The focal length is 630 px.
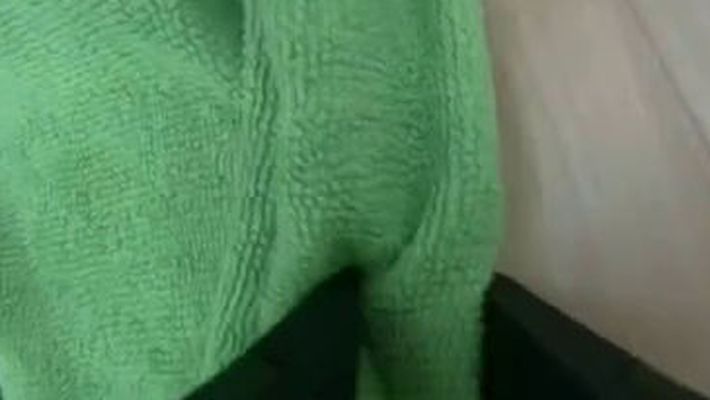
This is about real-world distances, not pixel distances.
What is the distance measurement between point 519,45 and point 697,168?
0.100 feet

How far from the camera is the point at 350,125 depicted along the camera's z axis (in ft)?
0.35

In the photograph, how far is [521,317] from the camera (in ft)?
0.28

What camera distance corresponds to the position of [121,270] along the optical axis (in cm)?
13.3

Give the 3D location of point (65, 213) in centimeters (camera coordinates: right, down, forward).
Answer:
(-6.4, 0.3, 13.9)

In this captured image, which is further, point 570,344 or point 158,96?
point 158,96

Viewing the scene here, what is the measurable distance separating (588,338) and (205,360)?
2.90 inches

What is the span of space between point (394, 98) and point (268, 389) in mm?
58

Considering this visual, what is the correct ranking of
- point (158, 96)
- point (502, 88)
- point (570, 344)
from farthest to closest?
point (158, 96)
point (502, 88)
point (570, 344)

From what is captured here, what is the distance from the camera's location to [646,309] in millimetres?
88

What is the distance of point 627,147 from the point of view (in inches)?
3.49

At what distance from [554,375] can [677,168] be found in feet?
0.12

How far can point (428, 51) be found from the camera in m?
0.11

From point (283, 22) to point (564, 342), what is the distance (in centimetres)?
6.8

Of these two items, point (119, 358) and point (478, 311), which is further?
point (119, 358)

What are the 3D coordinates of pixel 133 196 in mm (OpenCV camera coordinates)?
(-46, -1, 132)

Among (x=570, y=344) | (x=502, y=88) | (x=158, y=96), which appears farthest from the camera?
(x=158, y=96)

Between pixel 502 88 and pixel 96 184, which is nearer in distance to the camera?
pixel 502 88

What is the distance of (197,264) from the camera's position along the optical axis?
125 millimetres

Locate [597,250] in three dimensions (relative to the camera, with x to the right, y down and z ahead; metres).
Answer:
(0.035, 0.007, 0.091)

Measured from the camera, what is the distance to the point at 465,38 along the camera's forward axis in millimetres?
100

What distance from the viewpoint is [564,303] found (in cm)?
9.3

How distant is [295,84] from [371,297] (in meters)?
0.04
